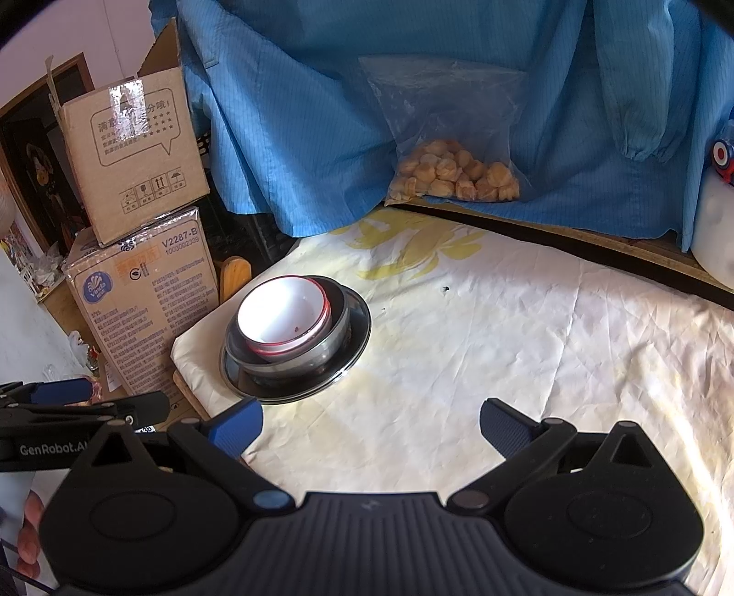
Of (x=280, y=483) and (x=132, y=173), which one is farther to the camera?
(x=132, y=173)

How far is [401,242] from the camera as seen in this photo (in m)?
0.419

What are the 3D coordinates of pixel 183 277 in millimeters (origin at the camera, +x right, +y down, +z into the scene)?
(-259, -56, 418)

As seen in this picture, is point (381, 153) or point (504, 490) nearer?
point (504, 490)

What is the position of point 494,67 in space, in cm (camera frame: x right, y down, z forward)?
(15.3, -31.2, 31.8)

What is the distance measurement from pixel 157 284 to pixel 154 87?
26.4 cm

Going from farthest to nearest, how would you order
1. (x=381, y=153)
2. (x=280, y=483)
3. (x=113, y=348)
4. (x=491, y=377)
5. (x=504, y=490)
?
(x=381, y=153) > (x=113, y=348) > (x=491, y=377) > (x=280, y=483) > (x=504, y=490)

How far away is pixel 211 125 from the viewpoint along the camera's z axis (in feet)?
1.121

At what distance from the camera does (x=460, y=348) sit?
31.3 centimetres

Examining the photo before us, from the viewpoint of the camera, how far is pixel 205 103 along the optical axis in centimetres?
32.1

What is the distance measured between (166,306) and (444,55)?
0.499 m

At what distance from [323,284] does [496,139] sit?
26.7cm

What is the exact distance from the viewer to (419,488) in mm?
228

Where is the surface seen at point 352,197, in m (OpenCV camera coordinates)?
(-0.028, -0.179, 0.485)

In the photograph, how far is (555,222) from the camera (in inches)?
12.74

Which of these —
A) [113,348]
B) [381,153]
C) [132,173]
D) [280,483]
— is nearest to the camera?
[280,483]

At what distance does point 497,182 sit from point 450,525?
0.383 metres

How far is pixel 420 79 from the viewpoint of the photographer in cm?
36.6

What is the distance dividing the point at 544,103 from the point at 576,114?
44 mm

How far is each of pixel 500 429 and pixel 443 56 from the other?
43.6 centimetres

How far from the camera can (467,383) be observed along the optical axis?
0.283 m

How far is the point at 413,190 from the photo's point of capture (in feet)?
1.354

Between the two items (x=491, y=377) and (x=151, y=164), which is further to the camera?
(x=151, y=164)
